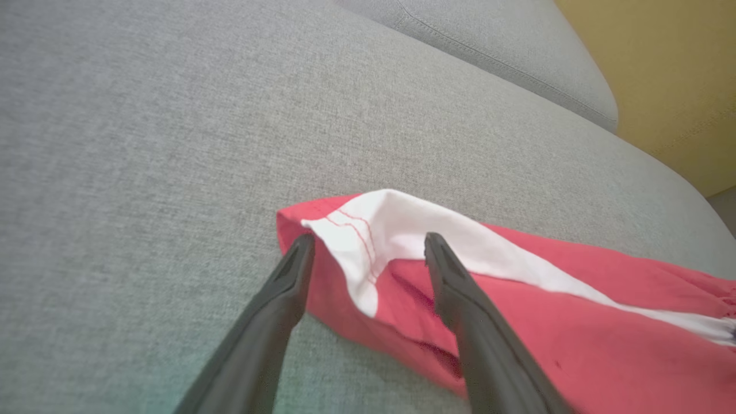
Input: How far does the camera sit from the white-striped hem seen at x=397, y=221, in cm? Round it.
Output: about 11 cm
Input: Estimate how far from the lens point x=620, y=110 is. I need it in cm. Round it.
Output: about 59 cm
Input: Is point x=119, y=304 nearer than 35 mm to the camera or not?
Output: no
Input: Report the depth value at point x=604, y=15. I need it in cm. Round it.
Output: about 67 cm
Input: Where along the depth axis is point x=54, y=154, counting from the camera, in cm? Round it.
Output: about 10 cm
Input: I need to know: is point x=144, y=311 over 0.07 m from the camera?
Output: yes
